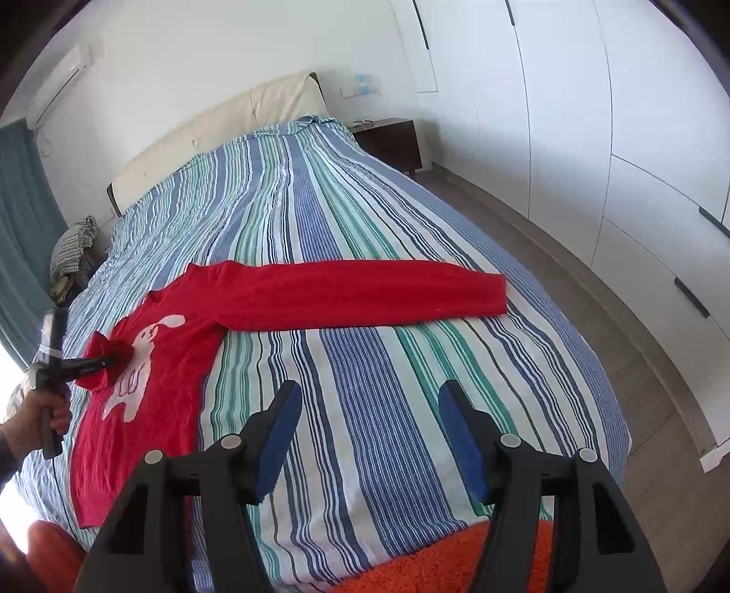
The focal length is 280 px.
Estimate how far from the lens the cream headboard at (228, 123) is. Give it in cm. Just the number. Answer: 124.9
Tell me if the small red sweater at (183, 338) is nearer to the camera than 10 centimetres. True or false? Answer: false
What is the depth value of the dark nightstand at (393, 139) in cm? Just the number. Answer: 142.7
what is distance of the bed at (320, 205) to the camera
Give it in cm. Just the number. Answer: 51.5
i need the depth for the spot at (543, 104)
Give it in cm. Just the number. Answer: 62.6
